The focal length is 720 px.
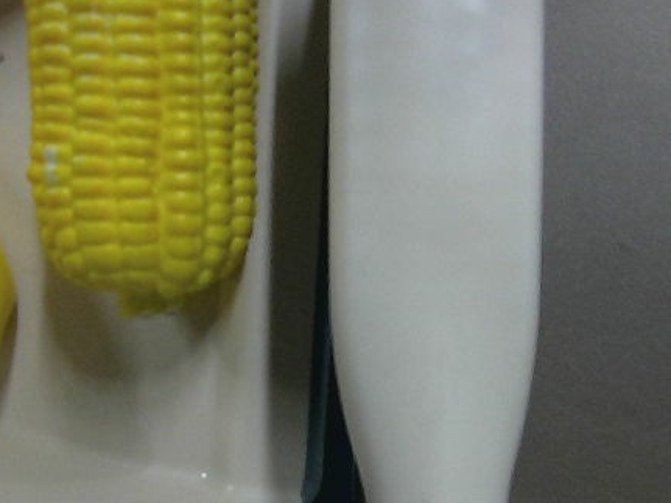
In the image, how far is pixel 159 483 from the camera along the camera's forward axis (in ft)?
0.69

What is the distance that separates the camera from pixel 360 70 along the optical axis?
120 millimetres

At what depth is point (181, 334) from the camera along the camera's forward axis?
21.7cm

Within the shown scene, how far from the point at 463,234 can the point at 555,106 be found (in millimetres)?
119

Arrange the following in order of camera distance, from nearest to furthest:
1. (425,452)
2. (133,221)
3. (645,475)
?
(425,452) → (133,221) → (645,475)

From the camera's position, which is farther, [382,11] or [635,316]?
[635,316]

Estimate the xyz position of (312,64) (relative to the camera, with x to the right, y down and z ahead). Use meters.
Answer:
(-0.006, -0.050, 0.195)

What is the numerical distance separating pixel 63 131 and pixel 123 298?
0.04 meters

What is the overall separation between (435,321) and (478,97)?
3.7 centimetres

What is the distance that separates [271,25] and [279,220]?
0.05 meters

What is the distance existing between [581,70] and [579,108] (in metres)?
0.01

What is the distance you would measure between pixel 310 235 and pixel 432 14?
97 millimetres

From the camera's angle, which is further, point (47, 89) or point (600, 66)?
point (600, 66)

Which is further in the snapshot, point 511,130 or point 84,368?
point 84,368

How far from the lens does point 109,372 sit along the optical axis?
219 mm

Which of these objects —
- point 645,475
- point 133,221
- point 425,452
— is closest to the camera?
point 425,452

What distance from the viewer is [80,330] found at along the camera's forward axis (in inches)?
8.66

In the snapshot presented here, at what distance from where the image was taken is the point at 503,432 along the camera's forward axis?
116 millimetres

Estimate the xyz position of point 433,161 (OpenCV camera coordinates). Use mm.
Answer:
(16, -15, 117)

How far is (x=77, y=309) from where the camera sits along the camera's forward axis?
0.721 ft

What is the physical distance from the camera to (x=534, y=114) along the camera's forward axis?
120mm

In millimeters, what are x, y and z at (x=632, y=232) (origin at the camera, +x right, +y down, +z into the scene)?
(88, -6, 210)

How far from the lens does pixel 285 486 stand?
20.6 centimetres
